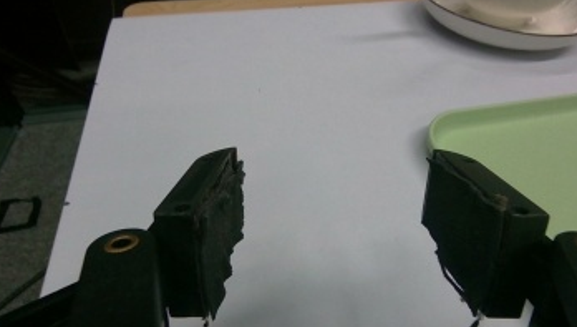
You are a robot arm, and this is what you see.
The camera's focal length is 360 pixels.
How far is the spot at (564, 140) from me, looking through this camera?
I'd estimate 24.3 centimetres.

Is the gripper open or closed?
It is open.

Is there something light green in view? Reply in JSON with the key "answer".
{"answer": "yes"}

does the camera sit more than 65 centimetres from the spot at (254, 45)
No

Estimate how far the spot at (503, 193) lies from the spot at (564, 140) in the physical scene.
Roughly 22.1 centimetres.

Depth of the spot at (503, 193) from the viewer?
Approximately 7.8 centimetres.

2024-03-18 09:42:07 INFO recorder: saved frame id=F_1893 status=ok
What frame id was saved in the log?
The saved frame id was F_1893.

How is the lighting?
Rather dim

